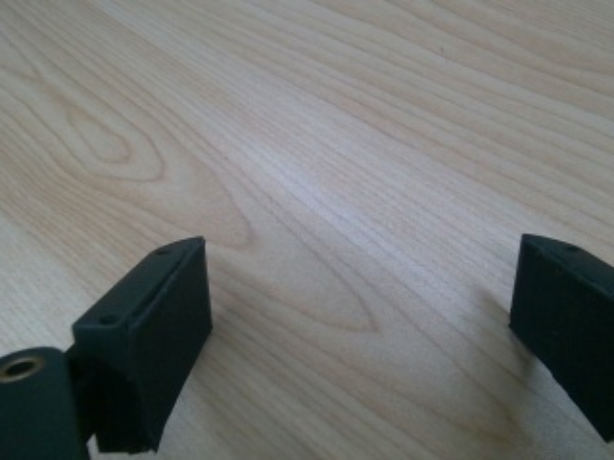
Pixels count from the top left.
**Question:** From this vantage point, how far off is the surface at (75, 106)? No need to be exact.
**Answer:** 14 centimeters

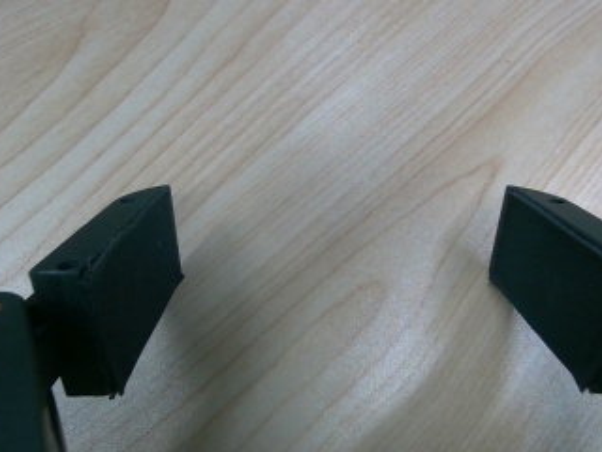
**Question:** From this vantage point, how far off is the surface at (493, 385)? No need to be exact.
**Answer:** 9 centimeters

